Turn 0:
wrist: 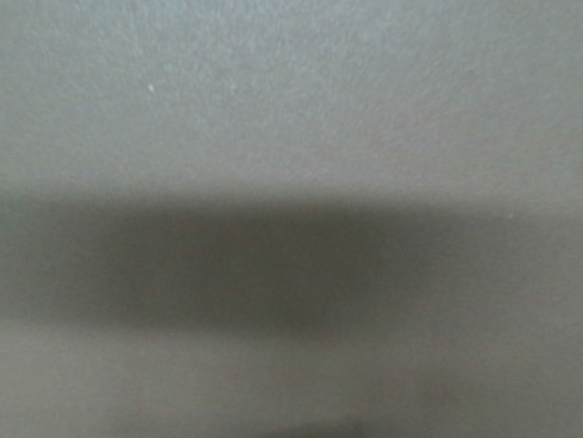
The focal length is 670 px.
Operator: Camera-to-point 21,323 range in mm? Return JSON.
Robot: {"value_mm": 155}
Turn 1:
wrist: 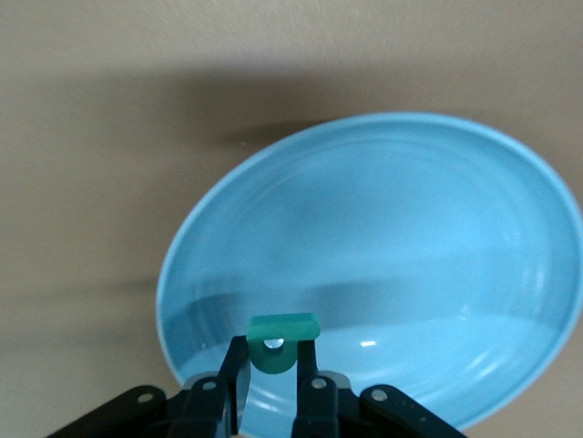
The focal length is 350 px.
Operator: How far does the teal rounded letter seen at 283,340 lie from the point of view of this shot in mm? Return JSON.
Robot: {"value_mm": 145}
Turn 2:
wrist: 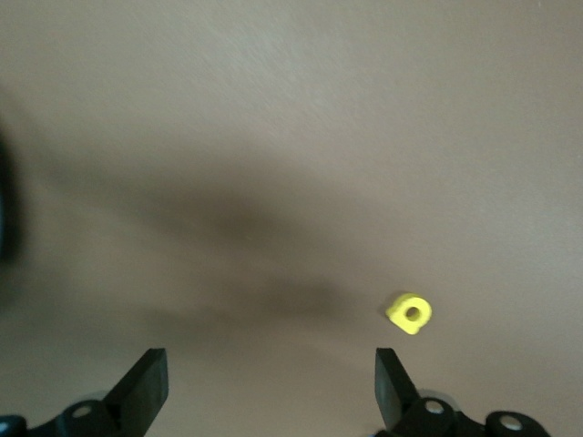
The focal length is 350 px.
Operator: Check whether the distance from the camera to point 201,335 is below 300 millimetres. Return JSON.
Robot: {"value": true}
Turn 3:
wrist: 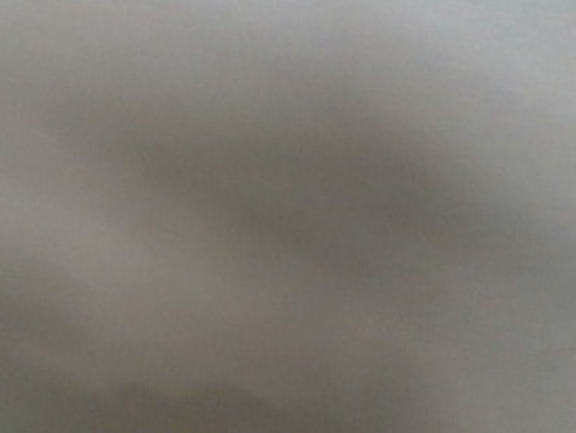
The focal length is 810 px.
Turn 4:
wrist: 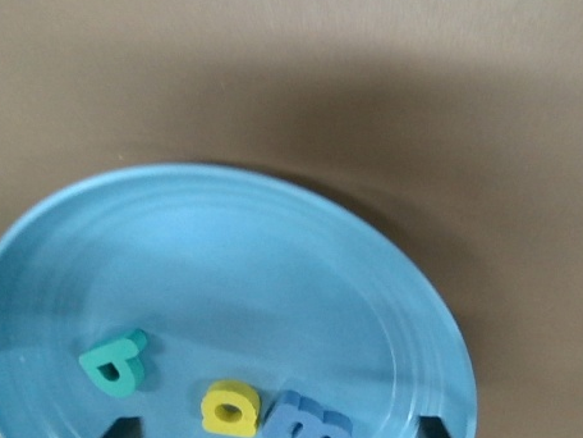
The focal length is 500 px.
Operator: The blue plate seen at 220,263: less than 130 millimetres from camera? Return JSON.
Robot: {"value": false}
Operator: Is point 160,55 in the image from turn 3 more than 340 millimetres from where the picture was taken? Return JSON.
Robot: {"value": false}
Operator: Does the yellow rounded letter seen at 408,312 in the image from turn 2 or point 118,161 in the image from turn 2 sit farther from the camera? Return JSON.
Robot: {"value": "yellow rounded letter seen at 408,312 in the image from turn 2"}
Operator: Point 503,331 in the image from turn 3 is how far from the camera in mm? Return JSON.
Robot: {"value_mm": 204}
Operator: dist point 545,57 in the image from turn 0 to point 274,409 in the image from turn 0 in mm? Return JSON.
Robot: {"value_mm": 103}
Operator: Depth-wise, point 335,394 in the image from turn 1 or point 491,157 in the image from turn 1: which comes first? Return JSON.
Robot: {"value": "point 335,394 in the image from turn 1"}
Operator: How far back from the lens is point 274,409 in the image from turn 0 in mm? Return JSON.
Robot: {"value_mm": 160}
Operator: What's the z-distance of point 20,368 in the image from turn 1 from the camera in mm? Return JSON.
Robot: {"value_mm": 196}
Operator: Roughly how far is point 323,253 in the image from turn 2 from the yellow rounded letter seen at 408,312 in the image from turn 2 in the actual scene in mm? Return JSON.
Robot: {"value_mm": 76}
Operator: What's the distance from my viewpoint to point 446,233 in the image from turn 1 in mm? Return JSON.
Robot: {"value_mm": 166}
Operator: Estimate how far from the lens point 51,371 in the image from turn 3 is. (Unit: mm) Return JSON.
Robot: {"value_mm": 212}
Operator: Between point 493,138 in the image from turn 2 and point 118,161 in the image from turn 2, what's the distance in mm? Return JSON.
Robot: {"value_mm": 221}
